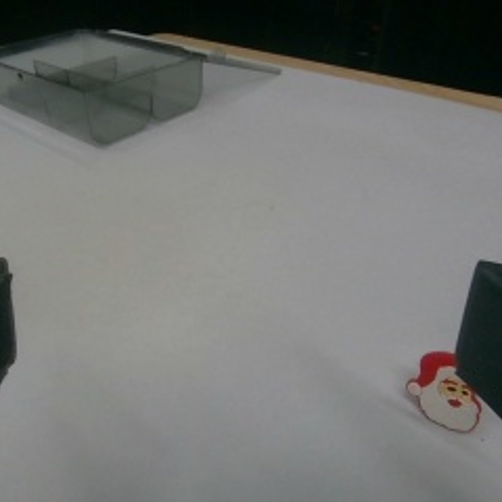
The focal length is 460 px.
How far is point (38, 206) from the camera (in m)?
0.29
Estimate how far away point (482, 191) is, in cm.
28.2
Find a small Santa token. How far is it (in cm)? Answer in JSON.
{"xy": [444, 396], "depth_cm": 15.3}
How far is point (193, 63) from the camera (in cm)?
37.8
